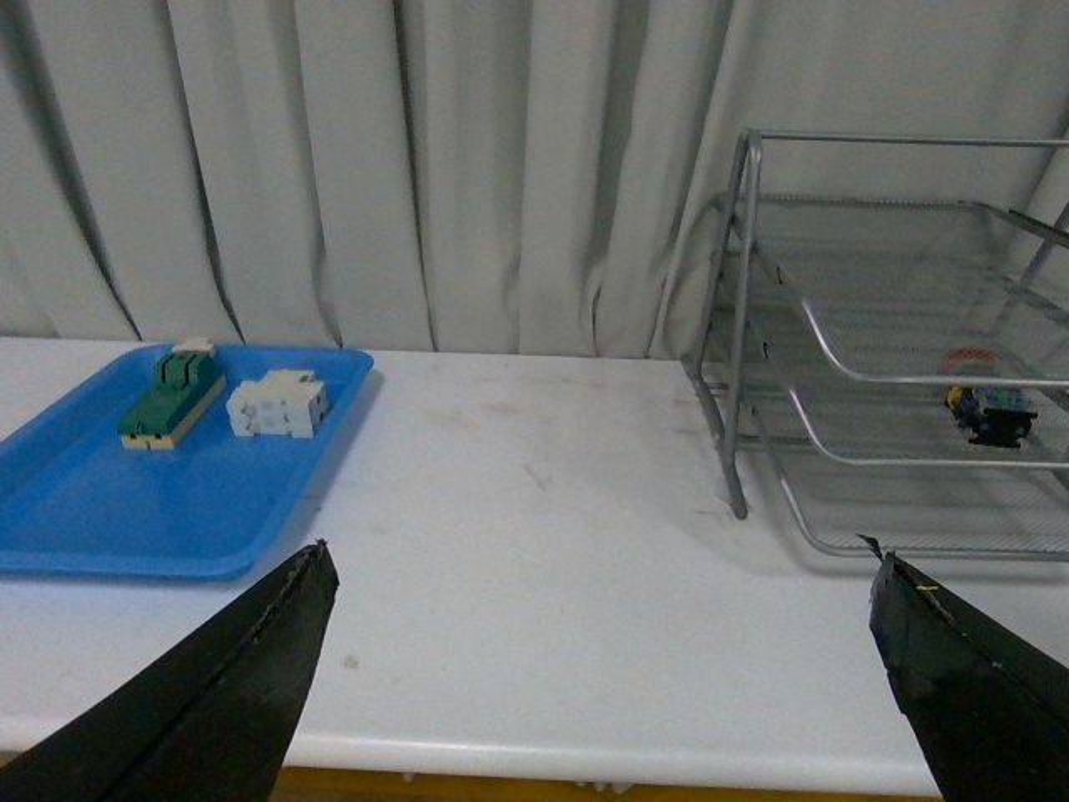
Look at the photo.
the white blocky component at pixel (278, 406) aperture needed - 0.086 m.
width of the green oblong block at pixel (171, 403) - 0.054 m.
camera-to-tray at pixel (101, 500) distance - 0.524 m.
